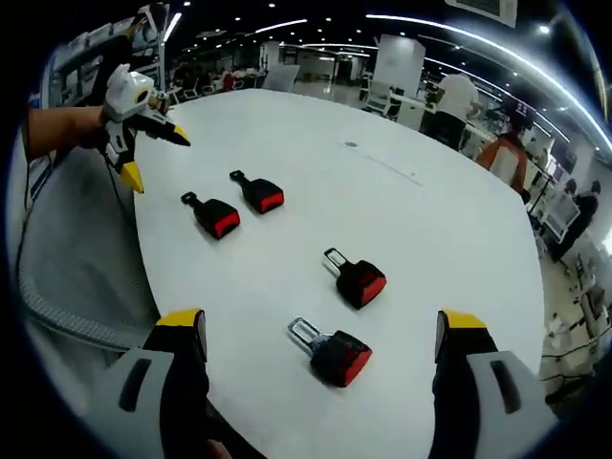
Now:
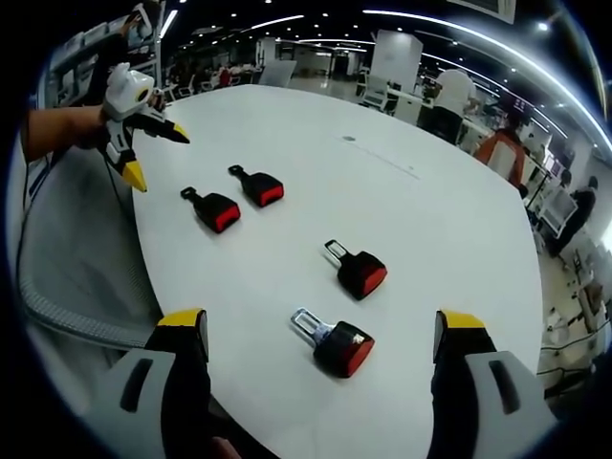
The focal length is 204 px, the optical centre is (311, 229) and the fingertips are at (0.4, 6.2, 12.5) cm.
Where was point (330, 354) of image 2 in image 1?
[327, 363]
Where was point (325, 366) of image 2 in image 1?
[322, 375]
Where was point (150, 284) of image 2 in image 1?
[149, 287]
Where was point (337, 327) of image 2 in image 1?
[334, 336]
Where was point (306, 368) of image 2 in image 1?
[302, 377]
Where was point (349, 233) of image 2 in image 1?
[349, 241]
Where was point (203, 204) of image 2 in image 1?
[203, 209]
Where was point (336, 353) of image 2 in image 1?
[333, 362]
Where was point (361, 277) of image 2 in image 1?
[360, 286]
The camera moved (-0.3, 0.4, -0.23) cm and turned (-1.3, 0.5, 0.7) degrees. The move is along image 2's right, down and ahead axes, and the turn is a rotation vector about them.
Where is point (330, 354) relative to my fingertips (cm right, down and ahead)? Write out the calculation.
In image 1: (327, 363)
Lens distortion: too large to triangulate
Depth ≈ 16.7 cm
Right of the camera ≈ 1.8 cm
Down from the camera ≈ 11.9 cm
From the fingertips = (right, down, depth) − fingertips = (1.8, 11.9, 16.7) − (0.4, 6.2, 12.5) = (1.4, 5.7, 4.2) cm
Between the fingers? no
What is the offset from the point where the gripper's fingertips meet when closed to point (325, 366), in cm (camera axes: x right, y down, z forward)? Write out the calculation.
In image 1: (322, 375)
Lens distortion: too large to triangulate
Depth ≈ 17.7 cm
Right of the camera ≈ 1.4 cm
Down from the camera ≈ 14.3 cm
From the fingertips = (right, down, depth) − fingertips = (1.4, 14.3, 17.7) − (0.4, 6.2, 12.5) = (1.0, 8.1, 5.2) cm
Between the fingers? no
